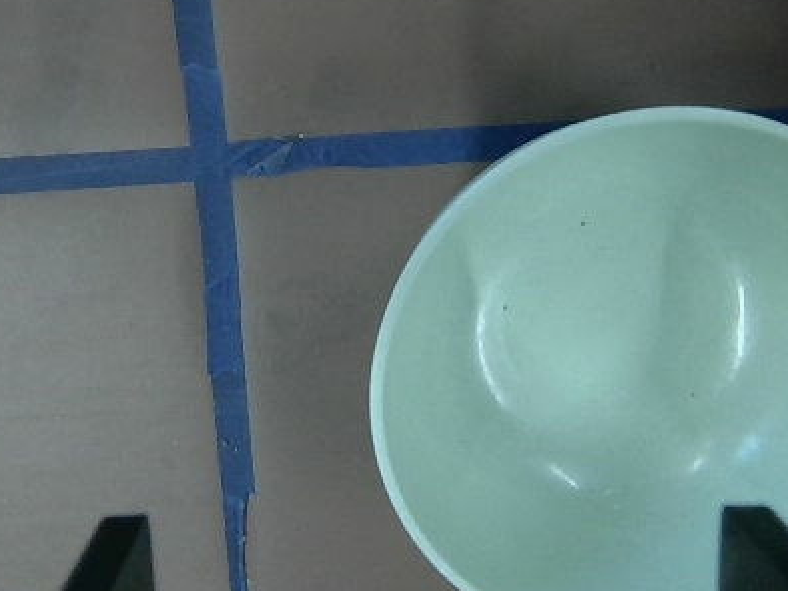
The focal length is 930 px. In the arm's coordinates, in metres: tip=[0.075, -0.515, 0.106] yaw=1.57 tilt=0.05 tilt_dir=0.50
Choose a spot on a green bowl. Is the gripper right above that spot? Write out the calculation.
Green bowl: at (670, 315)
Spot straight below the gripper: (405, 392)
Error right in the picture: about 0.077 m
Error up in the picture: about 0.007 m
Picture right, in the arm's axes = (cos(yaw), sin(yaw)) = (cos(1.57), sin(1.57)) = (0.001, 1.000)
Picture up, in the arm's axes = (-sin(yaw), cos(yaw)) = (-1.000, 0.001)
Move = error right * picture right + error up * picture up = 0.077 * (0.001, 1.000) + 0.007 * (-1.000, 0.001) = (-0.007, 0.077) m
New position = tip + move = (0.075, -0.515) + (-0.007, 0.077) = (0.068, -0.438) m
Length of the move = sqrt((-0.007)^2 + 0.077^2) = 0.077 m
Lined up (within 0.02 m)? 0.077 >= 0.02, so no
